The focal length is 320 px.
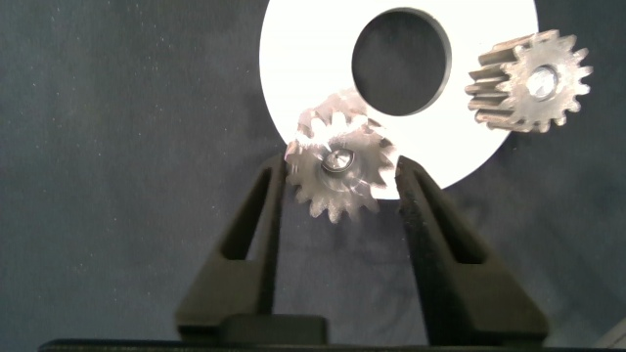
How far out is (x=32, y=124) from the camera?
6.16 inches

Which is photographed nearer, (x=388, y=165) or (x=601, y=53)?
(x=388, y=165)

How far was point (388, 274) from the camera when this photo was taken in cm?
19.3

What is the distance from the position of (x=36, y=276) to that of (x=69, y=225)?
3.7cm

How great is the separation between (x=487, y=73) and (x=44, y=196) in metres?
0.227

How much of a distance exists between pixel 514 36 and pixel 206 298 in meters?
0.181

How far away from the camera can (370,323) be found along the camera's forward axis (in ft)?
0.656

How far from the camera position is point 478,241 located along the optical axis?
8.4 centimetres

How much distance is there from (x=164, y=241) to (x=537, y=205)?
0.219 m

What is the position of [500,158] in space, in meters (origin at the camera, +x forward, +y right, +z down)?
(0.181, 0.107, -0.010)

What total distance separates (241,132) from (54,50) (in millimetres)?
95

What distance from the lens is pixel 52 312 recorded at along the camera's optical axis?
0.592ft

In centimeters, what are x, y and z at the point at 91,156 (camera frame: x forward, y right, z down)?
(16.2, -11.4, -1.0)

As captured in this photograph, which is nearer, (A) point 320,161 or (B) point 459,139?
(A) point 320,161

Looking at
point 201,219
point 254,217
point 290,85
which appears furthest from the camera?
point 201,219

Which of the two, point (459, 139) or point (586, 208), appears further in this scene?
point (586, 208)

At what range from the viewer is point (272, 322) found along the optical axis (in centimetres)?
6.2

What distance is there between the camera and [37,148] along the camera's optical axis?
0.159 meters

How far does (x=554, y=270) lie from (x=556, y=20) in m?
0.150

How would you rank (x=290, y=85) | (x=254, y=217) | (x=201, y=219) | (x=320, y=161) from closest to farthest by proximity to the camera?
1. (x=254, y=217)
2. (x=320, y=161)
3. (x=290, y=85)
4. (x=201, y=219)

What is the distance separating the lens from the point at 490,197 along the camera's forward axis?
0.186m

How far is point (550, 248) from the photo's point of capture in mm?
198

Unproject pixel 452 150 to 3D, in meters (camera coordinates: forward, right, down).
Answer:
(0.168, 0.074, -0.014)
